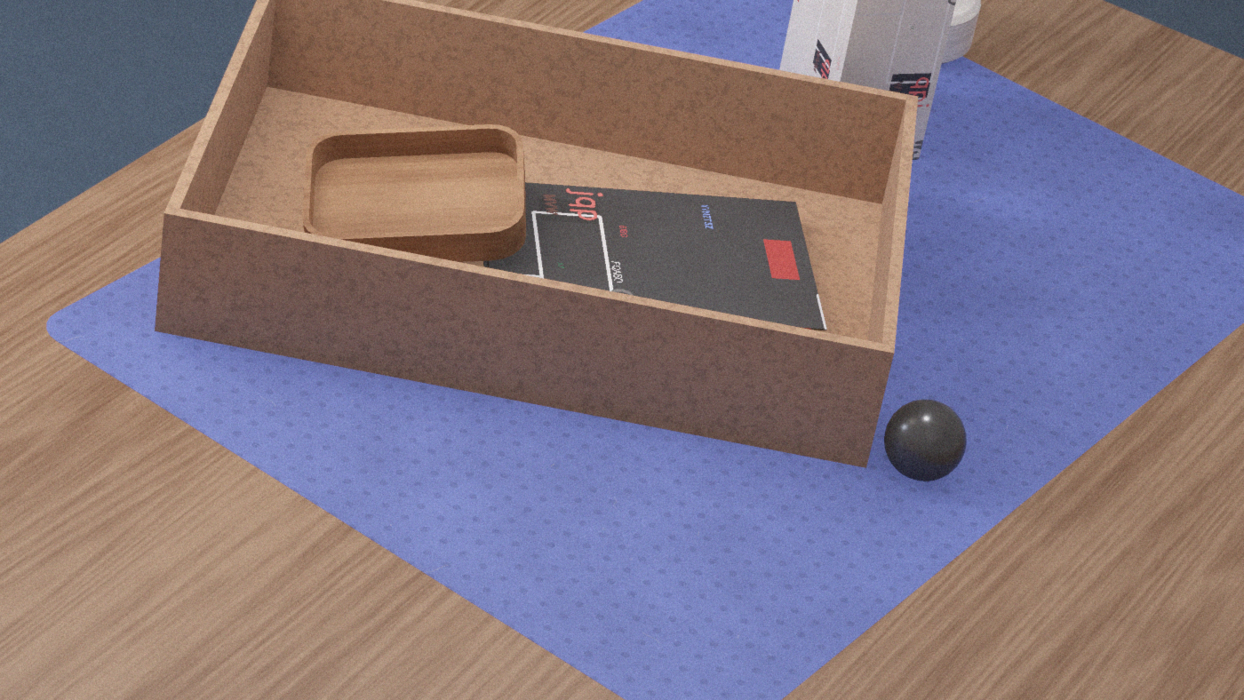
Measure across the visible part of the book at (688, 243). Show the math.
Real size: about 16.2 cm
Edge pixels: (526, 212), (812, 267)
Apparent size = sqrt((812 - 526)^2 + (267 - 212)^2) = 291 px
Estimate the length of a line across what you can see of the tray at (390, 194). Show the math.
Real size: about 12.3 cm
Edge pixels: (304, 197), (525, 191)
Apparent size = sqrt((525 - 304)^2 + (197 - 191)^2) = 221 px
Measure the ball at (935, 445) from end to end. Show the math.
Real size: about 4.2 cm
Edge pixels: (888, 422), (961, 458)
Apparent size = sqrt((961 - 888)^2 + (458 - 422)^2) = 81 px
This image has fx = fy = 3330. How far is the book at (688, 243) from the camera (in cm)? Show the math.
Distance from the camera = focal length * real size / apparent size = 3330 * 16.2 / 291 = 185.4 cm
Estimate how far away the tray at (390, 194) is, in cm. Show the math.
Distance from the camera = focal length * real size / apparent size = 3330 * 12.3 / 221 = 185.3 cm
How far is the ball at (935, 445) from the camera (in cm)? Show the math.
Distance from the camera = focal length * real size / apparent size = 3330 * 4.2 / 81 = 172.7 cm
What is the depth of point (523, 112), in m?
1.94
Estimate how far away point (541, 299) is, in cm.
170.5
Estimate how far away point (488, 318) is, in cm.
171.5
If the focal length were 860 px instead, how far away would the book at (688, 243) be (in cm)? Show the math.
Distance from the camera = focal length * real size / apparent size = 860 * 16.2 / 291 = 47.9 cm
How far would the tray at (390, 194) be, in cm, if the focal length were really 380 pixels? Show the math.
Distance from the camera = focal length * real size / apparent size = 380 * 12.3 / 221 = 21.1 cm
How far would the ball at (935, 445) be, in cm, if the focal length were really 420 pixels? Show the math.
Distance from the camera = focal length * real size / apparent size = 420 * 4.2 / 81 = 21.8 cm
